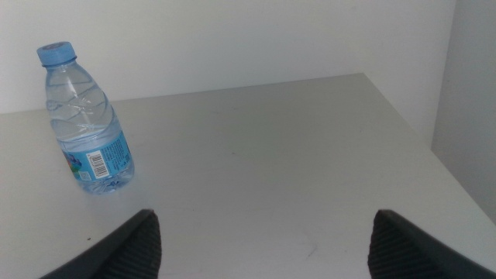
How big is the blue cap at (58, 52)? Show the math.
True size: about 3.1 cm
Edges: (40, 59), (72, 48)
Apparent size = sqrt((72 - 40)^2 + (59 - 48)^2) = 34 px
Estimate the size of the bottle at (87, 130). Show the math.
True size: about 16.5 cm
Edges: (51, 44), (113, 190)
Apparent size = sqrt((113 - 51)^2 + (190 - 44)^2) = 159 px
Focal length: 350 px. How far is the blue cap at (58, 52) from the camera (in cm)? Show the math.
Distance from the camera = focal length * true size / apparent size = 350 * 3.1 / 34 = 31.9 cm
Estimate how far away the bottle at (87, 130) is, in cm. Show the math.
Distance from the camera = focal length * true size / apparent size = 350 * 16.5 / 159 = 36.3 cm
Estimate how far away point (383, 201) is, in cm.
34.5
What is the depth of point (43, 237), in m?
0.351
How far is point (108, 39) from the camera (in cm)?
57.4
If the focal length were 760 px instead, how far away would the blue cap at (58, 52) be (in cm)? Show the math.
Distance from the camera = focal length * true size / apparent size = 760 * 3.1 / 34 = 69.3 cm
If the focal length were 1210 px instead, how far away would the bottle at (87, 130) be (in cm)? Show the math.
Distance from the camera = focal length * true size / apparent size = 1210 * 16.5 / 159 = 125.6 cm
